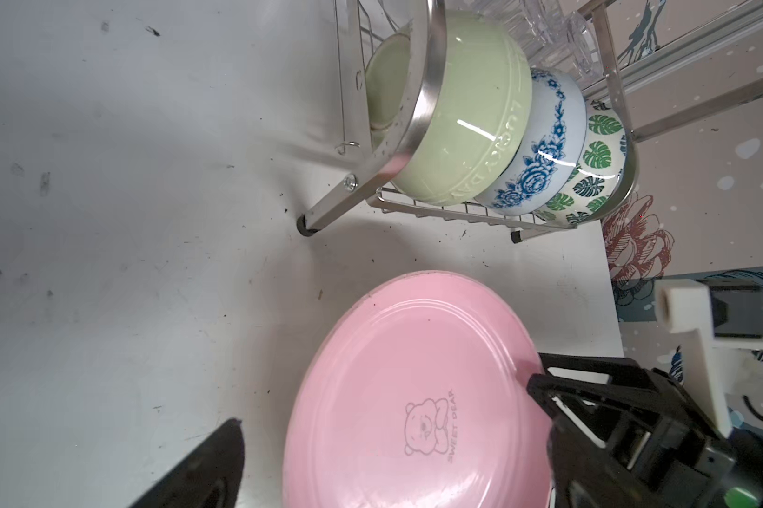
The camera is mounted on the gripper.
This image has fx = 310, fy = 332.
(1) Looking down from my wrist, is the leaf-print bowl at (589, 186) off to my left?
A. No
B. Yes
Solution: A
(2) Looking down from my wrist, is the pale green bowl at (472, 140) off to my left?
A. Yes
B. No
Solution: B
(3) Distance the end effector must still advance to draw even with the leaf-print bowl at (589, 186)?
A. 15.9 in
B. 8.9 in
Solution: B
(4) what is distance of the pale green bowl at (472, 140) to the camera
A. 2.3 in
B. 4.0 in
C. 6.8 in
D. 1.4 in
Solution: C
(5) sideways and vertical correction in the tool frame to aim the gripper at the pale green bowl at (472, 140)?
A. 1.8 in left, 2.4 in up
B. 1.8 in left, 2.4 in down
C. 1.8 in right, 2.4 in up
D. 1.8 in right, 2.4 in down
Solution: C
